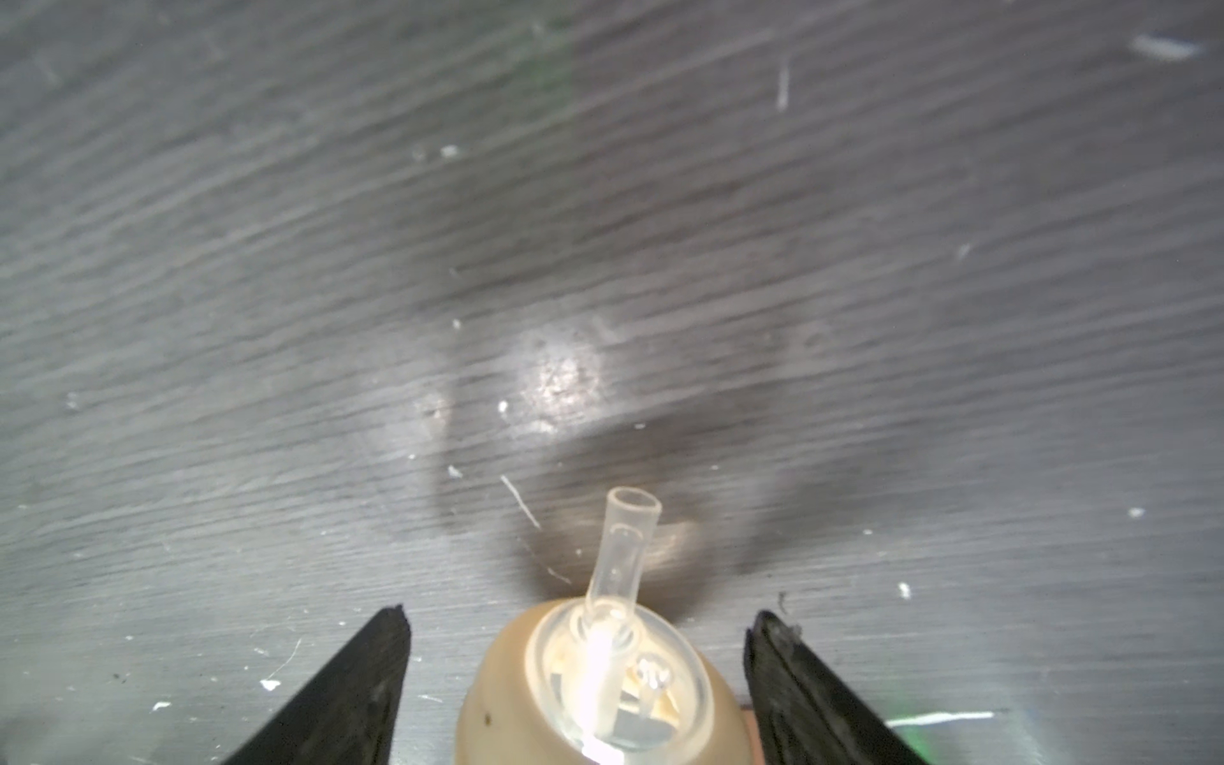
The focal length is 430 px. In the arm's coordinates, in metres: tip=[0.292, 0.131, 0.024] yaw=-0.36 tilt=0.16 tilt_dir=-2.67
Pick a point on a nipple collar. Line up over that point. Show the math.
Nipple collar: pixel (489, 701)
Going straight down, the gripper lands at: (592, 630)
Offset right in the picture: about -0.018 m
Offset up in the picture: about 0.001 m
Picture right, in the arm's axes = (cos(yaw), sin(yaw)) = (cos(-0.36), sin(-0.36)) = (0.936, -0.352)
Picture up, in the arm's axes = (-sin(yaw), cos(yaw)) = (0.352, 0.936)
Move = offset right * picture right + offset up * picture up = -0.018 * (0.936, -0.352) + 0.001 * (0.352, 0.936) = (-0.016, 0.007) m
Goal = tip + move = (0.292, 0.131) + (-0.016, 0.007) = (0.276, 0.138) m
Length of the move = sqrt((-0.016)^2 + 0.007^2) = 0.017 m
Lined up to begin with (within 0.02 m)? 0.017 < 0.02, so yes
